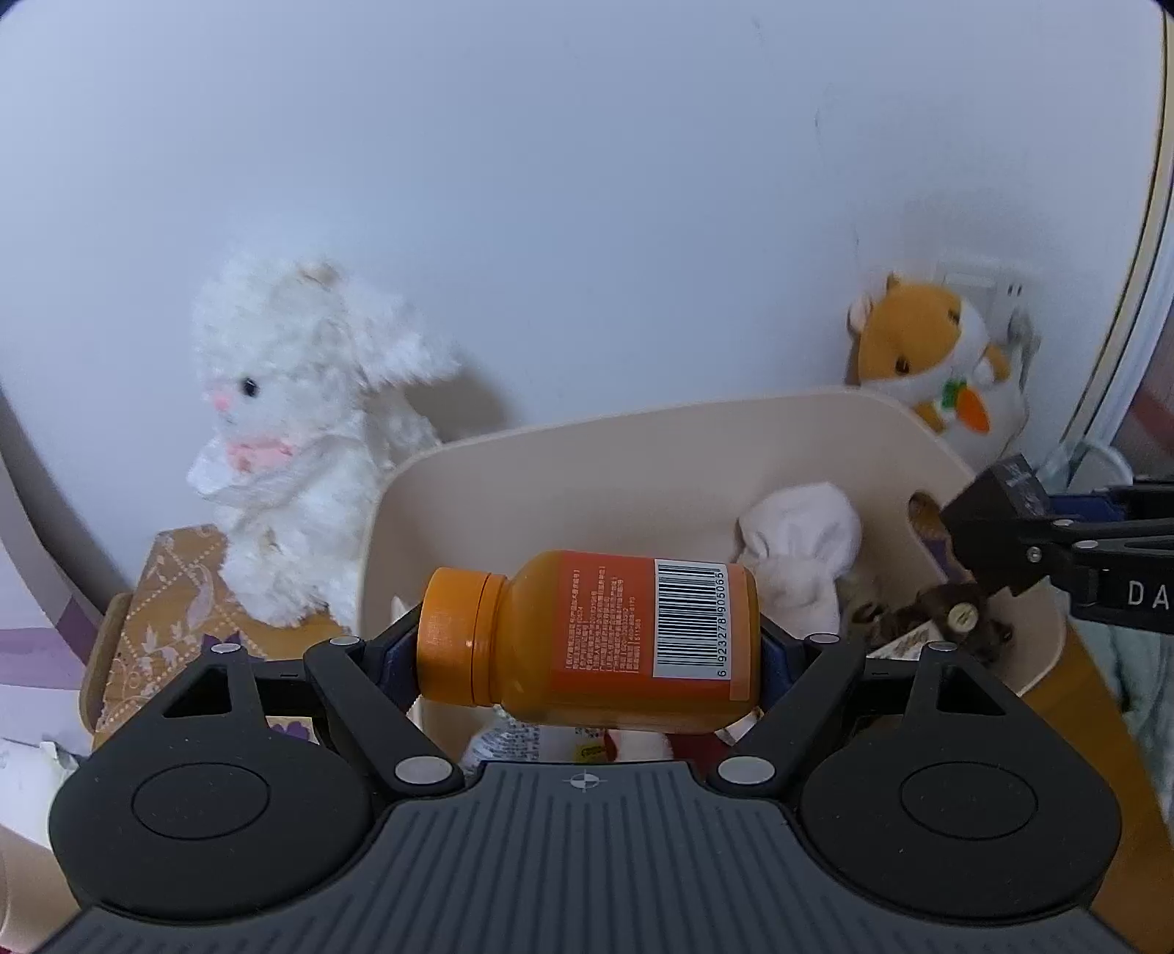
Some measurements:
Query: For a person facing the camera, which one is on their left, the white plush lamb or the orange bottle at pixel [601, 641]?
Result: the orange bottle
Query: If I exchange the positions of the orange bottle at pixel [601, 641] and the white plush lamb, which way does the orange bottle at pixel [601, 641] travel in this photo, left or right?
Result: left
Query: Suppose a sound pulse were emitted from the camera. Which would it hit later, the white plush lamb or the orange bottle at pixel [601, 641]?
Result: the white plush lamb
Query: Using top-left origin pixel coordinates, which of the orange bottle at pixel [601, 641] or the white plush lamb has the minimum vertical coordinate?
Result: the white plush lamb
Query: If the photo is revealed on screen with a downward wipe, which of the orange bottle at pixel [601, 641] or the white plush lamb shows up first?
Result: the white plush lamb
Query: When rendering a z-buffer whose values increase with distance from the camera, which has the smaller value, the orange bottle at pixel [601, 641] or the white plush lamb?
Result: the orange bottle
